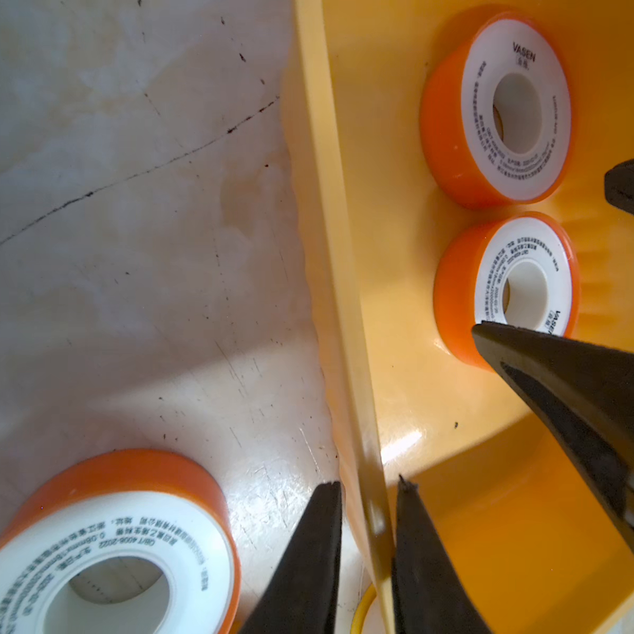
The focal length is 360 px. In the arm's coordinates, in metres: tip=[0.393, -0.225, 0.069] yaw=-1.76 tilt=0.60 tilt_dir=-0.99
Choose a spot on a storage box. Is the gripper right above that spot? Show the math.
Storage box: at (331, 274)
Where the gripper would land: (358, 507)
Offset right in the picture ≈ -0.012 m
Offset up in the picture ≈ 0.058 m
Picture right, in the arm's axes = (cos(yaw), sin(yaw)) = (cos(-1.76), sin(-1.76)) = (-0.188, -0.982)
Picture up, in the arm's axes = (-sin(yaw), cos(yaw)) = (0.982, -0.188)
Move = offset right × picture right + offset up × picture up = -0.012 × (-0.188, -0.982) + 0.058 × (0.982, -0.188) = (0.059, 0.001) m
Goal = tip + move = (0.393, -0.225) + (0.059, 0.001) = (0.452, -0.224) m
Length of the move = √(0.059² + 0.001²) = 0.059 m
Lined up (within 0.02 m)? 0.059 ≥ 0.02, so no
